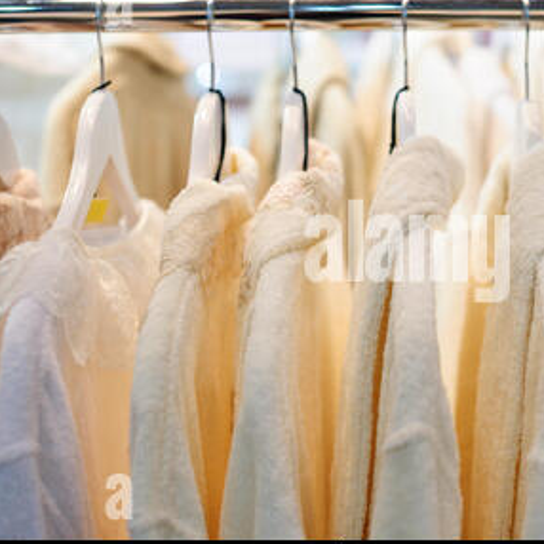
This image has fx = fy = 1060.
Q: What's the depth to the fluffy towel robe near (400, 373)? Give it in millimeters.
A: 703
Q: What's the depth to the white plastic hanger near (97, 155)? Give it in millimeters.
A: 869
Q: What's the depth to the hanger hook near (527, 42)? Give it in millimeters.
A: 882
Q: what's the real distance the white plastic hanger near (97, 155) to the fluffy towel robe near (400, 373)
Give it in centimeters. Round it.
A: 34
